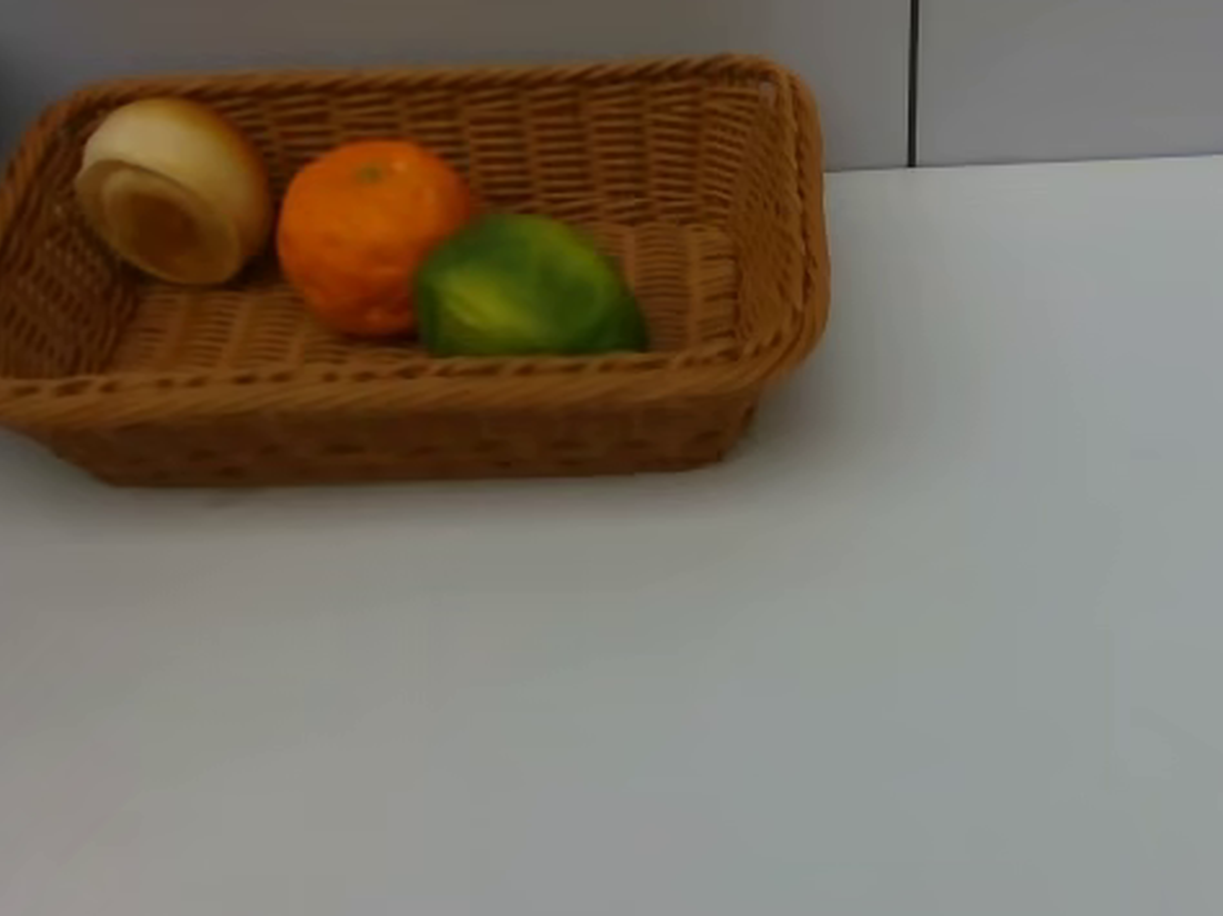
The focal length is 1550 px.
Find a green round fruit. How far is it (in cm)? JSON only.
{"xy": [522, 282], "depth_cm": 50.6}
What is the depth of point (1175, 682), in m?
0.47
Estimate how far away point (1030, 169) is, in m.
0.67
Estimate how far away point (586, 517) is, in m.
0.53
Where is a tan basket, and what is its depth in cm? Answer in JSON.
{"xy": [687, 158], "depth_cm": 62.0}
